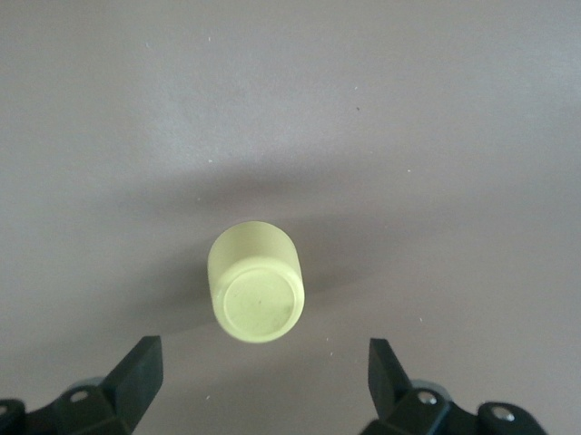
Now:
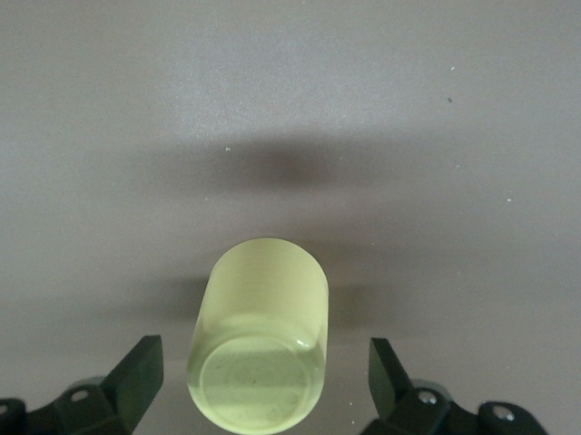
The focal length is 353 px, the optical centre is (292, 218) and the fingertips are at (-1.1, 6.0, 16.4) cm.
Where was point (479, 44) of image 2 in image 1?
[370, 70]
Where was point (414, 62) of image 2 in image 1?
[330, 86]
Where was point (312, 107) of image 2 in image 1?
[267, 124]
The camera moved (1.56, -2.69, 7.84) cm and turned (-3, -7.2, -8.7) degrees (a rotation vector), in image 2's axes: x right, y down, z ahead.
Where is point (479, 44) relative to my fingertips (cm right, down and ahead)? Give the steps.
Match in image 1: (370, 70)
Lens distortion: small
Corrected for the turn = (370, 70) rotated by (3, 7.2, 8.7) degrees = (445, 59)
Parallax in x = 445 - 479 = -34 px
Pixels from centre = 445 - 292 = 153 px
Depth = (focal length · move right - pixels from centre · move ahead) / parallax = (353 · 1.56 - 153 · 7.84) / (-34) = (550.68 - 1199.52) / (-34) = -648.84 / (-34) = 19.1 cm
Right of the camera ≈ 10.3 cm
Down from the camera ≈ -9.6 cm
Offset = (right, down, depth) - fingertips = (10.3, -9.6, 19.1) - (-1.1, 6.0, 16.4) = (11.4, -15.6, 2.7) cm
Would the fingertips close on that exact spot? no
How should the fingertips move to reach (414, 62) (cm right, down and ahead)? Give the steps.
Match in image 1: (330, 86)
Lens distortion: small
Corrected for the turn = (330, 86) rotated by (3, 7.2, 8.7) degrees = (399, 72)
Parallax in x = 399 - 414 = -15 px
Pixels from centre = 399 - 292 = 107 px
Depth = (focal length · move right - pixels from centre · move ahead) / parallax = (353 · 1.56 - 107 · 7.84) / (-15) = (550.68 - 838.88) / (-15) = -288.2 / (-15) = 19.2 cm
Right of the camera = (x - centre x) · depth / focal length = (414 - 292) · 19.2 / 353 = 6.6 cm
Down from the camera = (y - centre y) · depth / focal length = (62 - 218) · 19.2 / 353 = -8.5 cm
Offset = (right, down, depth) - fingertips = (6.6, -8.5, 19.2) - (-1.1, 6.0, 16.4) = (7.7, -14.5, 2.8) cm
Would the fingertips close on that exact spot? no
